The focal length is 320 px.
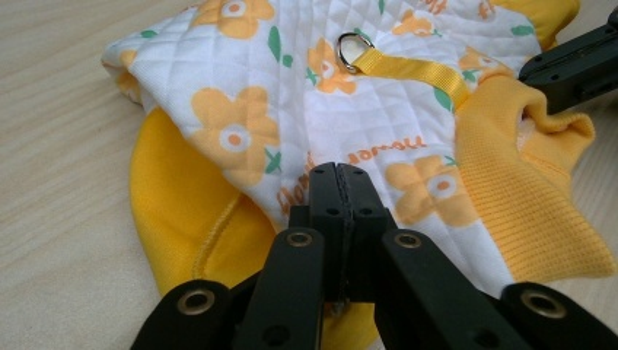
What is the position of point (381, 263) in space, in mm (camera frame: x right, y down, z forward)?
(16, 19, 68)

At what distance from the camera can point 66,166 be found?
0.11 metres

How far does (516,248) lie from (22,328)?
131 millimetres

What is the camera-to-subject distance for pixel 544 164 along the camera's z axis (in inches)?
4.49

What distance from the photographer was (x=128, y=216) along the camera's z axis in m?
0.11

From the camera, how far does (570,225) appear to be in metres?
0.08

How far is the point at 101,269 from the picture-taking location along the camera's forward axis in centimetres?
9.6

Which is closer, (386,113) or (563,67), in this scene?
(386,113)

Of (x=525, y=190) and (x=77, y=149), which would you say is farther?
(x=77, y=149)

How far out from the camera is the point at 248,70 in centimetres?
8.8

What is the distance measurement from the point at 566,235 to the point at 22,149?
6.76 inches

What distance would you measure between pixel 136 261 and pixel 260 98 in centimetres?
6.4

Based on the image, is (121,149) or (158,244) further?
(121,149)

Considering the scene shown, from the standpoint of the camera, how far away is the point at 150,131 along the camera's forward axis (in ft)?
0.31

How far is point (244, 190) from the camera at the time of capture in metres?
0.08

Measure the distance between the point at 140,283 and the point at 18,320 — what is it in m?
0.03

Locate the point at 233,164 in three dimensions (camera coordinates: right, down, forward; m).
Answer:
(-0.019, -0.003, 0.081)

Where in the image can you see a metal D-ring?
[353, 48]

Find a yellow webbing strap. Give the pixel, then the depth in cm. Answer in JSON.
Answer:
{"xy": [413, 70], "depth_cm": 12.5}
